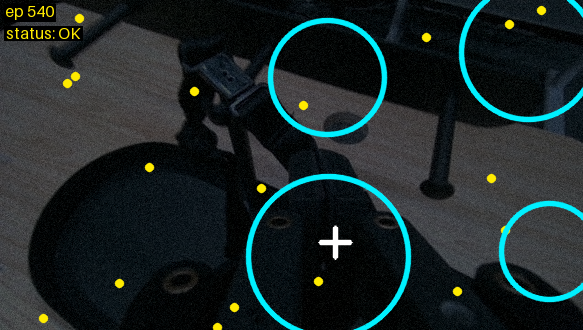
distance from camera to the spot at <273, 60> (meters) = 0.119
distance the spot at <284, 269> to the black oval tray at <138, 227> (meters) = 0.247
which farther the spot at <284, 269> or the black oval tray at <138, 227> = black oval tray at <138, 227>
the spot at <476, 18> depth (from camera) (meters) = 1.581
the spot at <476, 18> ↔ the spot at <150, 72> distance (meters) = 1.794
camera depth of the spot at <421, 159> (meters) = 0.306
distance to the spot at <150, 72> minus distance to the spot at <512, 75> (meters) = 0.308
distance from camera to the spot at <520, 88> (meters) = 0.091
